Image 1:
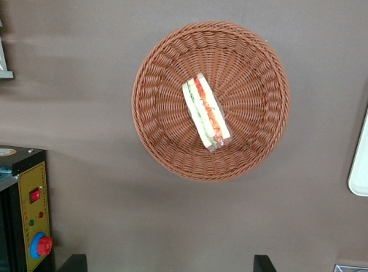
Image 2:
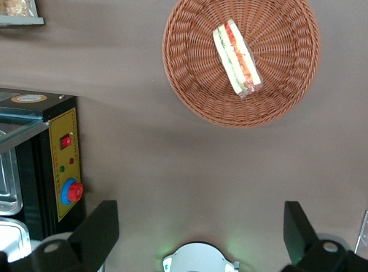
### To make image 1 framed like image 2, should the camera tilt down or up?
down

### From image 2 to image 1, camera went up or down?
up

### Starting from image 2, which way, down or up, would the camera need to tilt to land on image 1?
up

